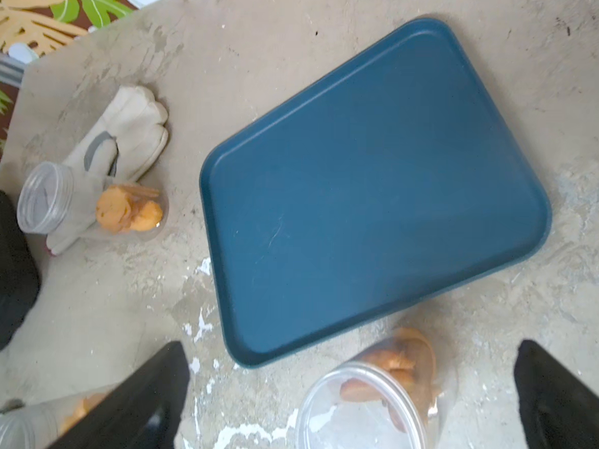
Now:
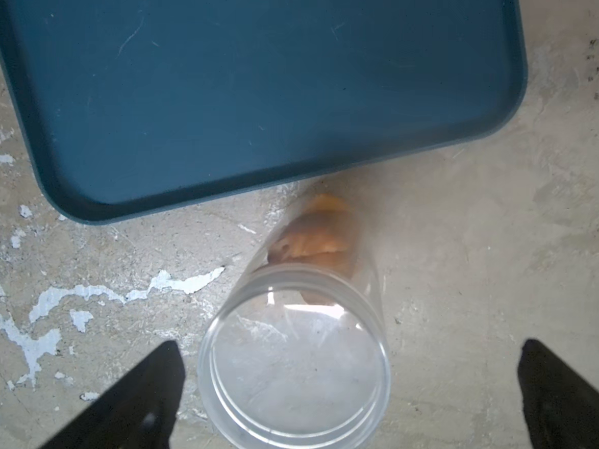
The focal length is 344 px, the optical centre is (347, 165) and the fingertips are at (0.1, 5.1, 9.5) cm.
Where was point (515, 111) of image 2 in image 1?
[548, 233]
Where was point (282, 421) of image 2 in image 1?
out of view
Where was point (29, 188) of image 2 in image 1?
[219, 345]
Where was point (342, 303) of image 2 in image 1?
[381, 395]
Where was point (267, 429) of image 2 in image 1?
out of view
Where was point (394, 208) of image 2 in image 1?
[469, 336]
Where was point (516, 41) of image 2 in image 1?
[529, 177]
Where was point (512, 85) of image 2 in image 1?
[541, 212]
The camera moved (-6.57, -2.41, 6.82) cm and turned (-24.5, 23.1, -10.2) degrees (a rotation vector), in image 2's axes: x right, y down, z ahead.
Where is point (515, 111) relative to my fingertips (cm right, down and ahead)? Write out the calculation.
In image 1: (548, 233)
Lens distortion: small
With the camera's turn undone = (548, 233) rotated by (24.5, -23.1, 10.2) degrees = (388, 102)
Shift in x = 388 - 515 = -127 px
Pixels from centre = 388 - 347 = 41 px
Depth = (focal length * move right - pixels from centre * move ahead) / shift = (344 * (-6.57) - 41 * 6.82) / (-127) = (-2260.08 - 279.62) / (-127) = -2539.7 / (-127) = 20.0 cm
Right of the camera: about 9.7 cm
Down from the camera: about -2.9 cm
Offset = (right, down, depth) - fingertips = (9.7, -2.9, 20.0) - (0.1, 5.1, 9.5) = (9.6, -8.0, 10.5) cm
If I closed now, would that point be between the fingertips? no
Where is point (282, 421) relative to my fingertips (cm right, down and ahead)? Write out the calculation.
In image 1: out of view, so can't triangulate
Depth by eye: about 12.0 cm
Right of the camera: about -2.3 cm
Down from the camera: about 8.3 cm
Offset = (right, down, depth) - fingertips = (-2.3, 8.3, 12.0) - (0.1, 5.1, 9.5) = (-2.4, 3.2, 2.5) cm
If I closed now, would that point be between the fingertips? no
